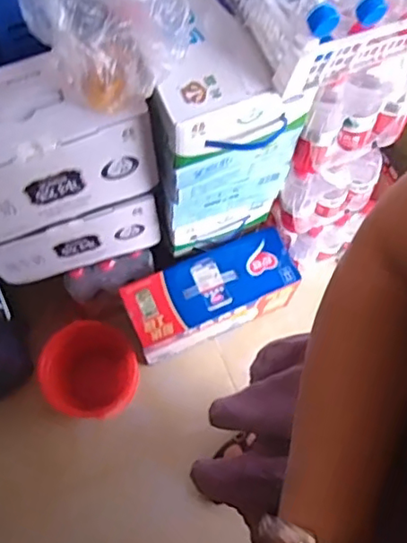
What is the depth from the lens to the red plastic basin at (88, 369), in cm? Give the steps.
Opposite edges: (36, 369), (139, 369)
True size parallel to the image plane ≈ 20.2 cm
Apparent size = 139 - 36 = 103 px
Focal length ≈ 590 px
Distance = focal length × true size / apparent size = 590 × 20.2 / 103 = 115.7 cm
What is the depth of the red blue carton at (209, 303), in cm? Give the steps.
Opposite edges: (132, 327), (292, 258)
True size parallel to the image plane ≈ 35.3 cm
Apparent size = √((292 - 132)² + (327 - 258)²) = 174 px
Distance = focal length × true size / apparent size = 590 × 35.3 / 174 = 119.7 cm
